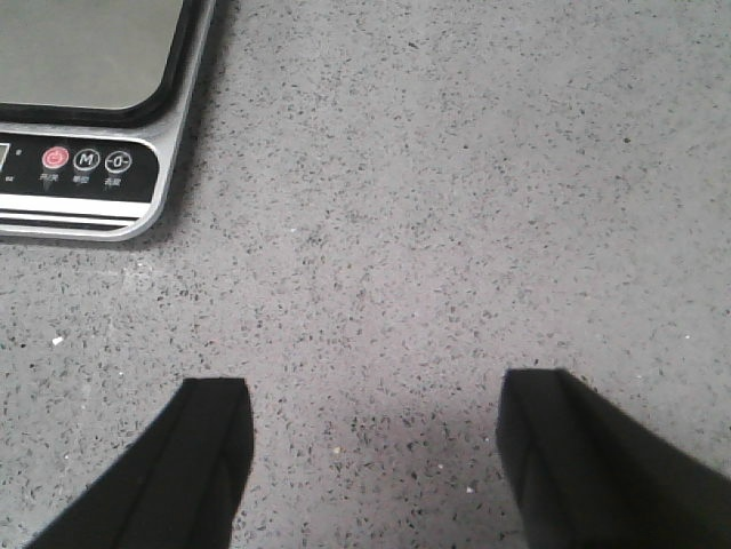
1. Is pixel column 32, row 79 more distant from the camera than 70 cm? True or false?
false
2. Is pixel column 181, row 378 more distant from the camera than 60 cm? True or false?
false
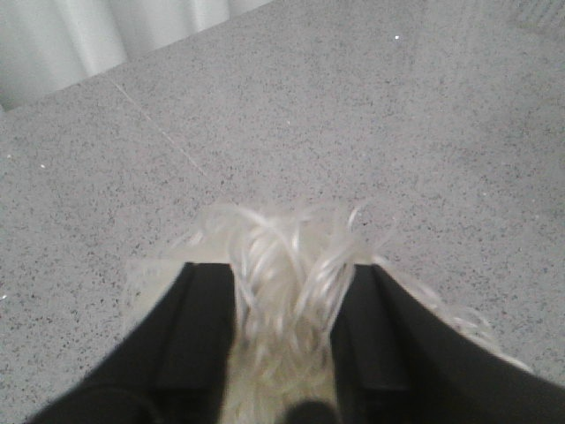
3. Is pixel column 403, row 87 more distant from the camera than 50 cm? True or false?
false
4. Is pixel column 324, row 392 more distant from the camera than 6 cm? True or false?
true
